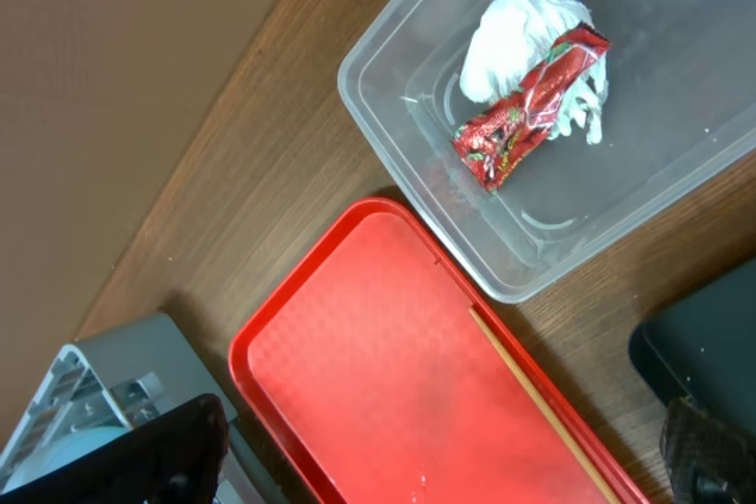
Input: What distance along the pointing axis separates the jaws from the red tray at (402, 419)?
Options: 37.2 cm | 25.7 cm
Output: 25.7 cm
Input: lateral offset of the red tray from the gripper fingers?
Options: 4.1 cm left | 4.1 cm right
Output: 4.1 cm left
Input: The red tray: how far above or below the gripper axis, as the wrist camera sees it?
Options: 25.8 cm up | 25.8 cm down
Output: 25.8 cm down
